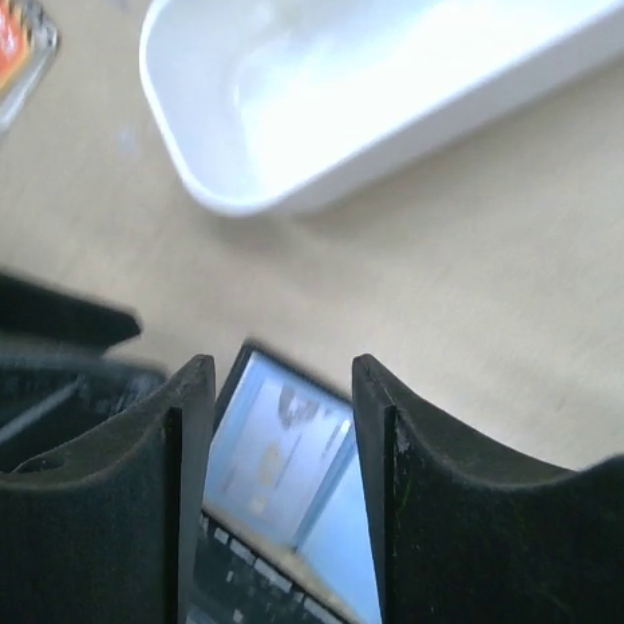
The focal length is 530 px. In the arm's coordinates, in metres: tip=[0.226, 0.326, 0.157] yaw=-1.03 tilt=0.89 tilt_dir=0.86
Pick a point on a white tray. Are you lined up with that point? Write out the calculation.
White tray: at (292, 91)
Going straight down, the gripper lands at: (381, 322)
Offset right in the picture ≈ -0.049 m
Offset up in the picture ≈ 0.126 m
Picture right, in the arm's axes = (cos(yaw), sin(yaw)) = (cos(-1.03), sin(-1.03)) = (0.515, -0.857)
Picture up, in the arm's axes = (-sin(yaw), cos(yaw)) = (0.857, 0.515)
Move = offset right · picture right + offset up · picture up = -0.049 · (0.515, -0.857) + 0.126 · (0.857, 0.515) = (0.083, 0.107) m
Target = tip + move = (0.226, 0.326) + (0.083, 0.107) = (0.309, 0.433) m
Length of the move = √(0.083² + 0.107²) = 0.135 m
Lined up (within 0.02 m)? 0.135 ≥ 0.02, so no
